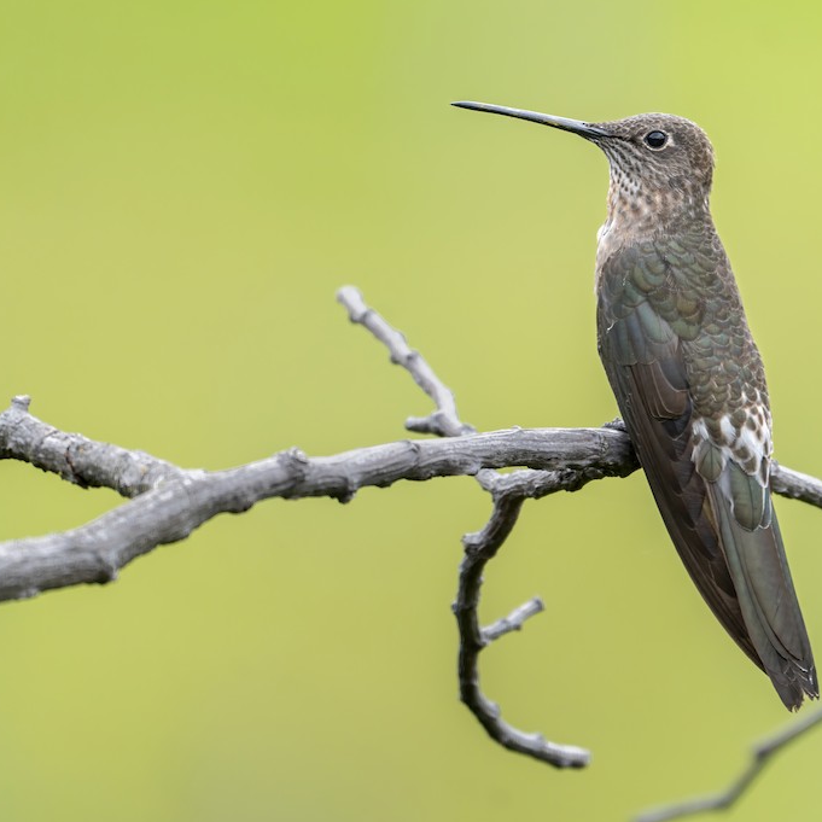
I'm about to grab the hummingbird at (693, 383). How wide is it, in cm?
3.8 centimeters
